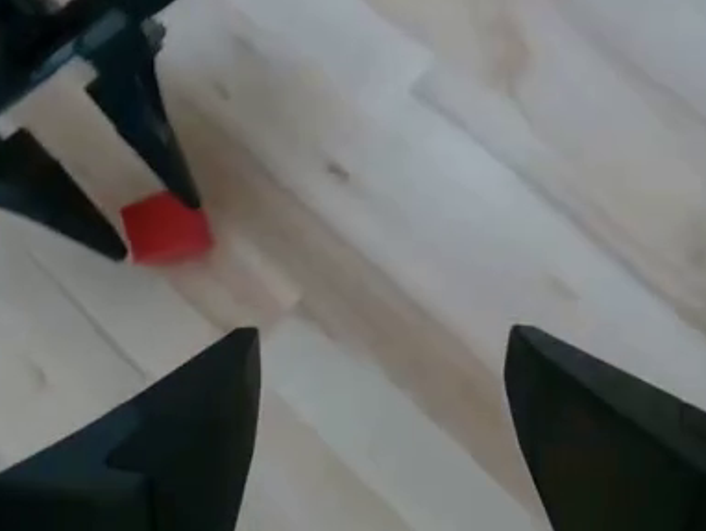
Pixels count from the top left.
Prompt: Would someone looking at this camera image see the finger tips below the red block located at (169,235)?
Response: Yes.

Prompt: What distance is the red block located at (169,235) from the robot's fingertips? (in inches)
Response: 7.9 inches.

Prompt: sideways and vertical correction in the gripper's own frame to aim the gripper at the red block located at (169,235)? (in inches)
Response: Left by 3.4 inches; down by 1.5 inches.

